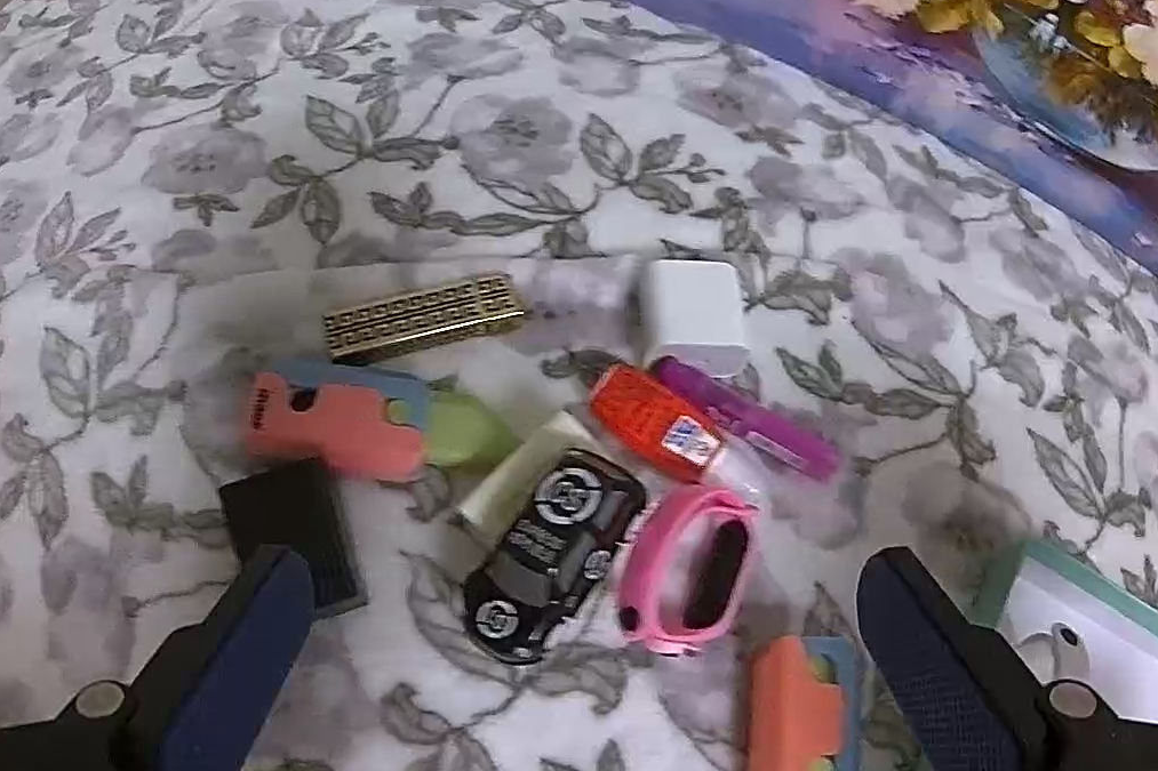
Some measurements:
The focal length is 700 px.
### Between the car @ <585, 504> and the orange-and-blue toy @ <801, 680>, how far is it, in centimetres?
10.1 centimetres.

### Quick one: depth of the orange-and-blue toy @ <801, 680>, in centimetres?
21.5 centimetres.

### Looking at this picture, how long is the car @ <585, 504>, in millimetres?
70 millimetres.

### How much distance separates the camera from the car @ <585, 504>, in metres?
0.206 metres.

